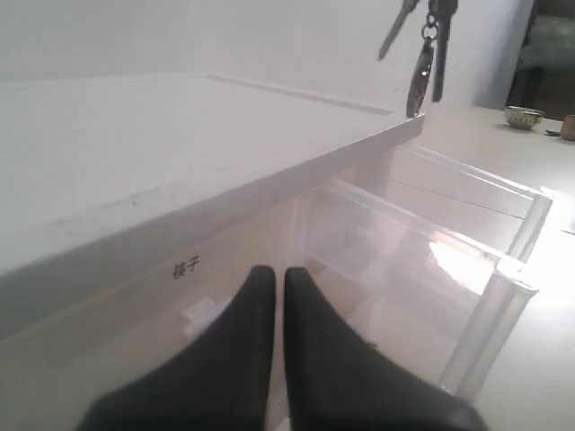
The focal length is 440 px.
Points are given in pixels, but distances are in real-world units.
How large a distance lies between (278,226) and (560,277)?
0.552 meters

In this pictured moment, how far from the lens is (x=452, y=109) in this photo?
1.588 m

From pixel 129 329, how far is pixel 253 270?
6.1 centimetres

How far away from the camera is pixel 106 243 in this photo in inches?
4.58

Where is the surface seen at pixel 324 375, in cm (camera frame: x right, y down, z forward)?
(0.6, 2.6, 6.5)

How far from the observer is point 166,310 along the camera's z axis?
0.512ft

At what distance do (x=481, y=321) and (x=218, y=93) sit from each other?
249 mm

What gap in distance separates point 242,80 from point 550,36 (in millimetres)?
1960

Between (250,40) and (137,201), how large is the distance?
0.604 meters

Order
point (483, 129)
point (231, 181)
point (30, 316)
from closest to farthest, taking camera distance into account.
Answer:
point (30, 316)
point (231, 181)
point (483, 129)

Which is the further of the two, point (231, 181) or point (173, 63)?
point (173, 63)

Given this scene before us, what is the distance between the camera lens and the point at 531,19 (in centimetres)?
192.0

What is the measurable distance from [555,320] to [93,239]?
547 mm

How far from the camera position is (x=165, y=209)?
132mm

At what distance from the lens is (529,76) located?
1974 millimetres

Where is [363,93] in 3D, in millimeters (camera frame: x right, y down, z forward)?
(182, -236, 1031)

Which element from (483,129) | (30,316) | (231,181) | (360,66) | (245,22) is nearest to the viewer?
(30,316)

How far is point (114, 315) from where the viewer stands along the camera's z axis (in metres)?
0.138

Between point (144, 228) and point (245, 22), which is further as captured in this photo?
point (245, 22)

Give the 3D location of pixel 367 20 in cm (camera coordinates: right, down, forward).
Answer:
(17.3, -37.0, 94.1)

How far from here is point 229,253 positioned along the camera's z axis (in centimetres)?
17.6

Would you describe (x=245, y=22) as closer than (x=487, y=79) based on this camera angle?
Yes

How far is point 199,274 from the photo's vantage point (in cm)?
16.5
